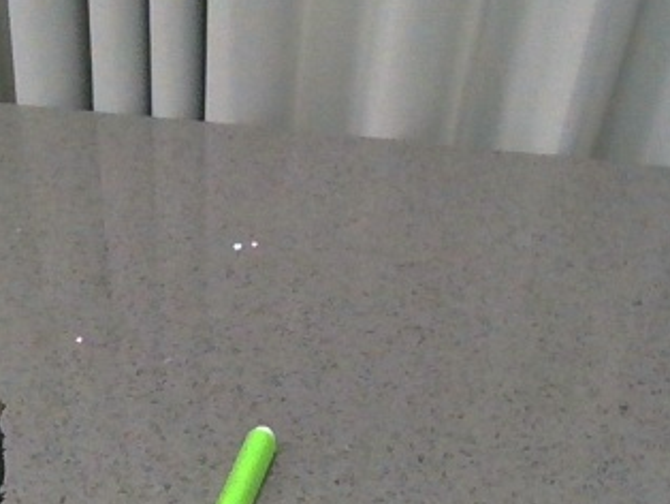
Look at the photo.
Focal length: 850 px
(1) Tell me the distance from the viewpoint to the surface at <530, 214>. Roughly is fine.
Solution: 64 centimetres
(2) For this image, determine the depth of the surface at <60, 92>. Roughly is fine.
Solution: 73 centimetres
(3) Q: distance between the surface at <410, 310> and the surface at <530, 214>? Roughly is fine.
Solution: 17 centimetres
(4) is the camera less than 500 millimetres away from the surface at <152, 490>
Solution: yes
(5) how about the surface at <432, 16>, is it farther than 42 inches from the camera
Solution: no
